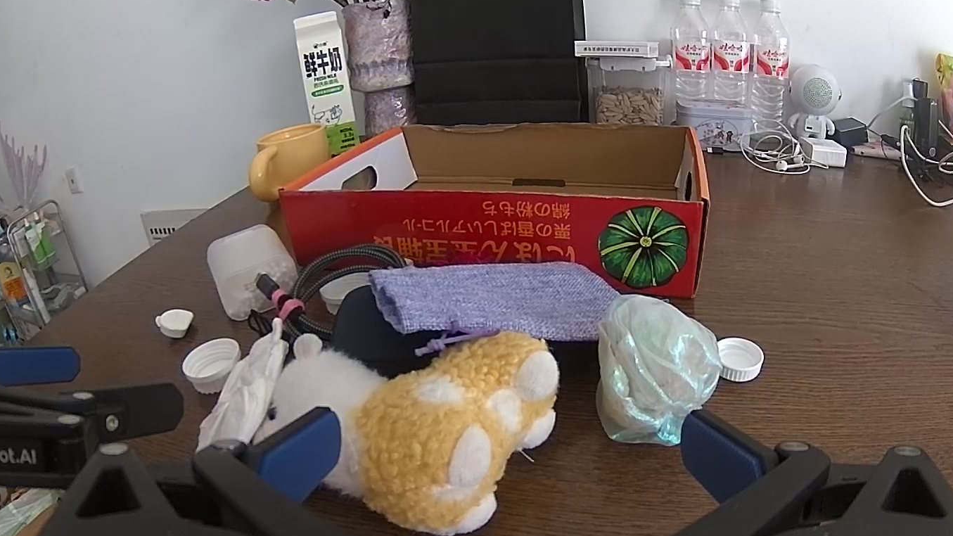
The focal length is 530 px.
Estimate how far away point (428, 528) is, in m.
0.178
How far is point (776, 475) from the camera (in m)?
0.076
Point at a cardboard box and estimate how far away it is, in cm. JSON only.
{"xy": [529, 214], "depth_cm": 34.0}
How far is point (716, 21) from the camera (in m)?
0.675
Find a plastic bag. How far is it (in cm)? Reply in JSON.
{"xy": [661, 364], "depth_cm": 21.1}
